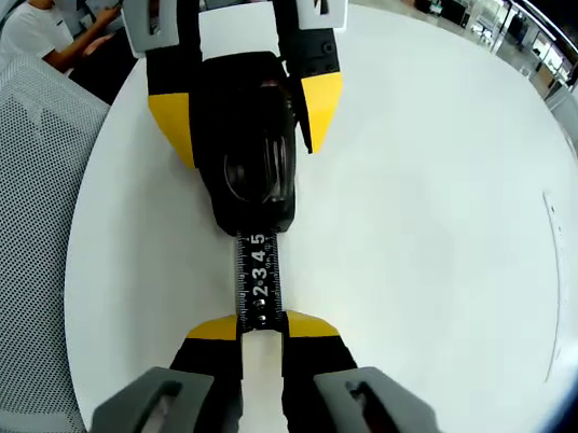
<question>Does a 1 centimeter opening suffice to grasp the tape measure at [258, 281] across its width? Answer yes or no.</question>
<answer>No.</answer>
